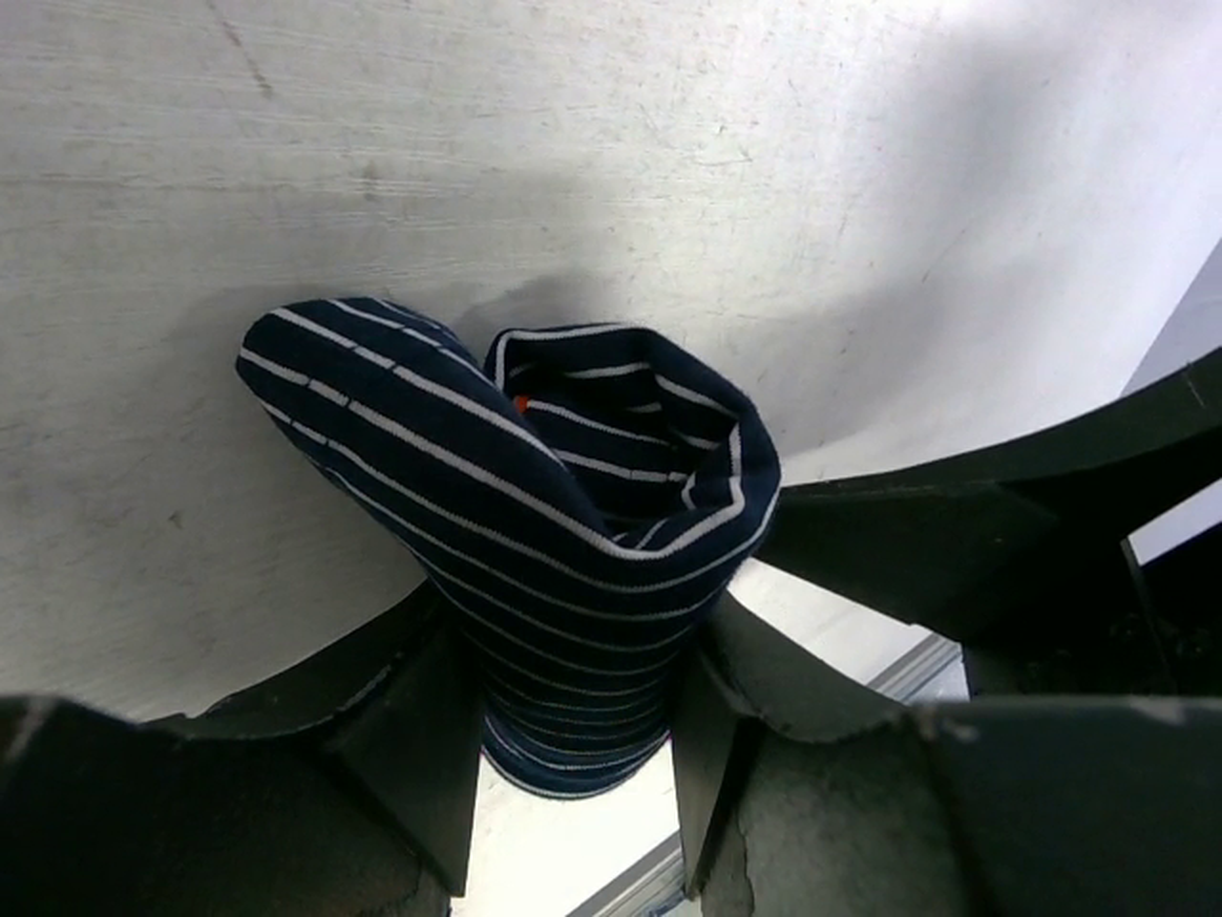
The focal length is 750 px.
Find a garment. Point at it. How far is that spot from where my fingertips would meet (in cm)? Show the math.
Where the fingertips would meet: at (581, 553), depth ≈ 14.9 cm
Garment: at (625, 463), depth ≈ 12.3 cm
Ahead = object depth − fingertip depth = 12.3 − 14.9 = -2.6 cm
Right of the fingertips ≈ 0.8 cm
Down from the fingertips ≈ -1.8 cm
Straight-line distance = √(ahead² + right² + down²) = √((-2.6)² + 0.8² + (-1.8)²) = 3.3 cm
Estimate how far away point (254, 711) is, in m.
0.07
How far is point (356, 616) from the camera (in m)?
0.14
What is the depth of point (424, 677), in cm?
8.7
